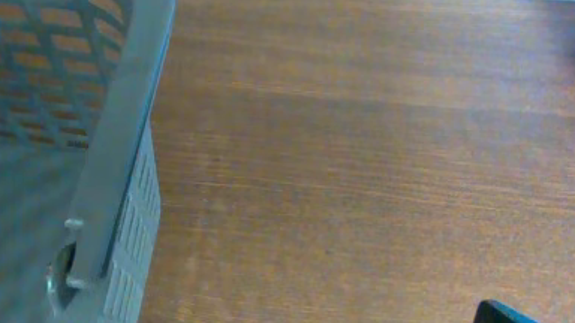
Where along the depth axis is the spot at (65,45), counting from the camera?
0.308m
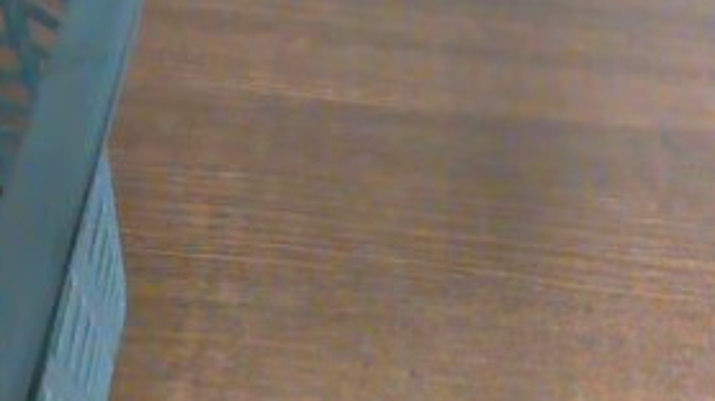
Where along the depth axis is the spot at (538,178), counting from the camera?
0.496m
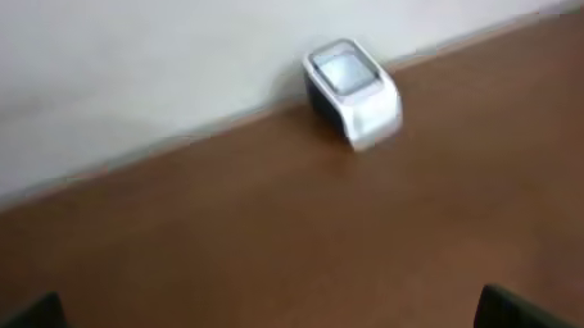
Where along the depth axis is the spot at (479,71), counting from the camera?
0.644m
